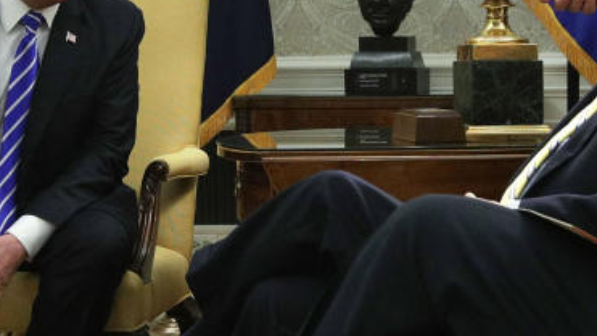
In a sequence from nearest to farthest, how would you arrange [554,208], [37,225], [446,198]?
1. [446,198]
2. [554,208]
3. [37,225]

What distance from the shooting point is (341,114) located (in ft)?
12.5

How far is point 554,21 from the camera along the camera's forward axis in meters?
3.83

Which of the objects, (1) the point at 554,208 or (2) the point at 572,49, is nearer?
(1) the point at 554,208

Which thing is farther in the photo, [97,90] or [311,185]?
[97,90]

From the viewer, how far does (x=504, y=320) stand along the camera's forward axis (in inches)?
58.8

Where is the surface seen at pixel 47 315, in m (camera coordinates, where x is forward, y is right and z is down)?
(2.49, -0.51, 0.30)

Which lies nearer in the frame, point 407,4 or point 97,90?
point 97,90

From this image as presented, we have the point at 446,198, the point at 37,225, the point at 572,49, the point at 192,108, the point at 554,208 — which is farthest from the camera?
the point at 572,49

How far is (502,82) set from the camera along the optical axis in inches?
110

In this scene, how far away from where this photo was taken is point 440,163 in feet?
8.60

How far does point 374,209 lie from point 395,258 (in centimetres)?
32

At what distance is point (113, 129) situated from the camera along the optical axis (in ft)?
9.00

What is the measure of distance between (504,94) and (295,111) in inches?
46.9

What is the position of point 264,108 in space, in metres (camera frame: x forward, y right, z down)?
(3.96, -0.11, -0.19)

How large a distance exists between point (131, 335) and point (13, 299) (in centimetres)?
27

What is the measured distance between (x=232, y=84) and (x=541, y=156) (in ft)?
6.92

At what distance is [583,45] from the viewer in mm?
3812

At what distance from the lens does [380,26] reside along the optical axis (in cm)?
389

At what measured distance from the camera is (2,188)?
8.66 ft

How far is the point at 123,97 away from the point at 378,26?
1330mm

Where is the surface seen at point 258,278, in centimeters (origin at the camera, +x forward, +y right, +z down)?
(199, -7, 18)

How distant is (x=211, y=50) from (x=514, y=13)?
3.57 ft
